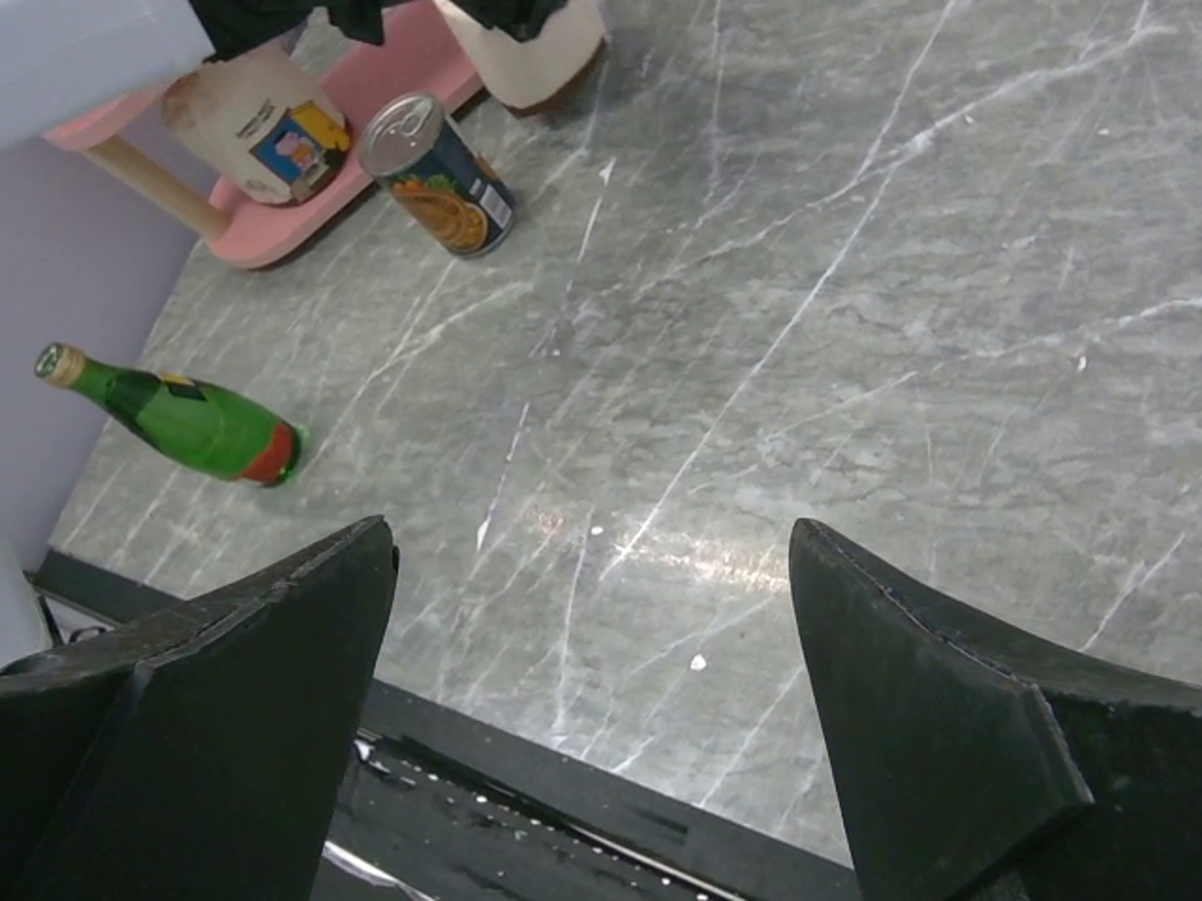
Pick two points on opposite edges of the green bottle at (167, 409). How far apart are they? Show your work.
Actual span ≈ 5.4 cm
Edges: (153, 446), (180, 378)
Apparent span = √((180 − 153)² + (446 − 378)²) = 73 px
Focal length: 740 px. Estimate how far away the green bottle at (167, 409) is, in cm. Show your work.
Distance = focal length × actual span ÷ apparent span = 740 × 5.4 ÷ 73 = 54.7 cm
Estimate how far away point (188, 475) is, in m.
0.67
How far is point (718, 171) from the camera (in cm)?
54.1
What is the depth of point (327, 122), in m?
0.67
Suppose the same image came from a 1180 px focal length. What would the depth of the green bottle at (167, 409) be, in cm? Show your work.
Distance = focal length × actual span ÷ apparent span = 1180 × 5.4 ÷ 73 = 87.3 cm
